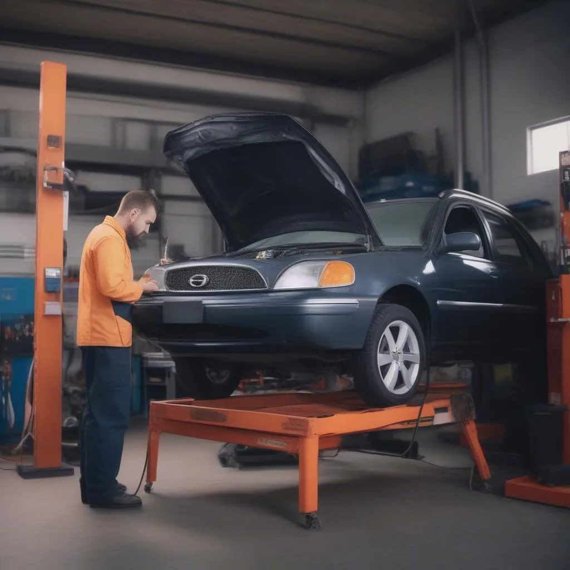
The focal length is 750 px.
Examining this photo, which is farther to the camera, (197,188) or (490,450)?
(490,450)

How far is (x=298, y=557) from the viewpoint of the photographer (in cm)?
296

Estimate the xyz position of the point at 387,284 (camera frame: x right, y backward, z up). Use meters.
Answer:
(0.50, -3.70, 0.00)

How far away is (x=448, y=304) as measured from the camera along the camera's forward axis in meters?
4.18

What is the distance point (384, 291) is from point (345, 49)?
6052 mm

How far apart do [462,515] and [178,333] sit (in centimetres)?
166

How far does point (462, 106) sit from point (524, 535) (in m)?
6.07

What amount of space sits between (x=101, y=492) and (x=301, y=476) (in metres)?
1.10

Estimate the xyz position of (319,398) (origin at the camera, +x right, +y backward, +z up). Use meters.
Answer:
(0.21, -4.47, -0.68)

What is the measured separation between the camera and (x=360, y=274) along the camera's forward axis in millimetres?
3596

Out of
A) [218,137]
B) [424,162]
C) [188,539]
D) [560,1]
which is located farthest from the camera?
[424,162]

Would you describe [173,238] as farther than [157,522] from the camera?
Yes

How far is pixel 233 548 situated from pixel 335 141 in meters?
7.45

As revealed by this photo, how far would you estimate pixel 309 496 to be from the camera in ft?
10.9

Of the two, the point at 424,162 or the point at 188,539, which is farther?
the point at 424,162

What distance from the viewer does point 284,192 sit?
4230 millimetres

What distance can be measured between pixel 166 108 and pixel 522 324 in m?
5.59

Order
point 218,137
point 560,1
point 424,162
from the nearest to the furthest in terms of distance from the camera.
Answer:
point 218,137 → point 560,1 → point 424,162

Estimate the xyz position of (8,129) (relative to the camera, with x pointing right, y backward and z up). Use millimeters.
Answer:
(-2928, -7965, 1643)

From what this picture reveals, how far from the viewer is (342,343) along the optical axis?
3.49m

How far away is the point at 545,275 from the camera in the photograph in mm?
5258

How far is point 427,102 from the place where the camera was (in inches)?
354

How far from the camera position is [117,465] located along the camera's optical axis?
12.3 feet
